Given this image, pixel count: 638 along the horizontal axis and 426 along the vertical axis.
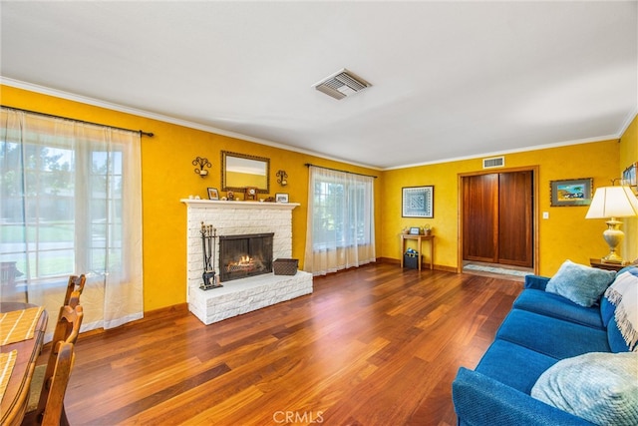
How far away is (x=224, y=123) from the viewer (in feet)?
10.8

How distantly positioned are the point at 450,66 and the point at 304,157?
3.04 m

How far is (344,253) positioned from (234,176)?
287 cm

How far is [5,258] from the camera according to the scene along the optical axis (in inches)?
85.8

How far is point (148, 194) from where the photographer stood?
2.96m

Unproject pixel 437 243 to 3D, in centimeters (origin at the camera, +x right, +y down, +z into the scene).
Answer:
(261, 68, 558)

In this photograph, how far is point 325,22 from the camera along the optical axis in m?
1.52

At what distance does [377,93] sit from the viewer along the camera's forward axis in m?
2.42

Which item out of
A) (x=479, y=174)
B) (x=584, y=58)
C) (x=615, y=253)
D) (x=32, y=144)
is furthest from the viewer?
(x=479, y=174)

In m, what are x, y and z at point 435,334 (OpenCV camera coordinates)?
(1.20, 1.26, 2.61)

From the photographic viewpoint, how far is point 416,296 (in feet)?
12.3

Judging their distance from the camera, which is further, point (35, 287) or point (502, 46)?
point (35, 287)

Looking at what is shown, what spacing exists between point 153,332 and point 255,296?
1116mm

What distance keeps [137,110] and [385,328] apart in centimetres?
370

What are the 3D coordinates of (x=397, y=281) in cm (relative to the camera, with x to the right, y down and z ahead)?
(141, 124, 456)

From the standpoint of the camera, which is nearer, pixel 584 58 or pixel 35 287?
pixel 584 58

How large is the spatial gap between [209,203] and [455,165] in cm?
477

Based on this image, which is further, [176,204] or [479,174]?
[479,174]

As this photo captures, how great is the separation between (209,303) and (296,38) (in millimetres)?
2684

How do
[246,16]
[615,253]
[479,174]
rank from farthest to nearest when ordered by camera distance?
[479,174] > [615,253] > [246,16]

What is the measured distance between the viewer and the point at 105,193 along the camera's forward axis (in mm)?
2674

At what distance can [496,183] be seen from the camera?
19.6ft

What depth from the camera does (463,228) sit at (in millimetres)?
5297
